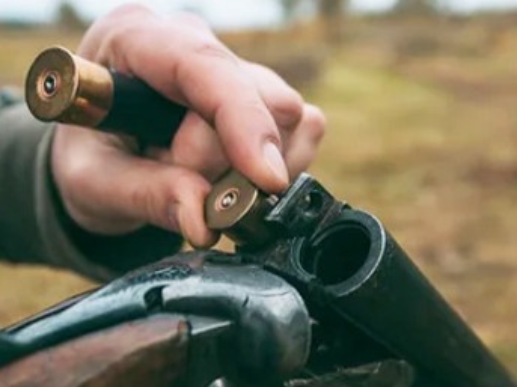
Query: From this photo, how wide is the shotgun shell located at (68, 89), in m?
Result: 0.025 meters.
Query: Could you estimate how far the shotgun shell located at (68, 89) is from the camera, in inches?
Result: 23.7 inches.
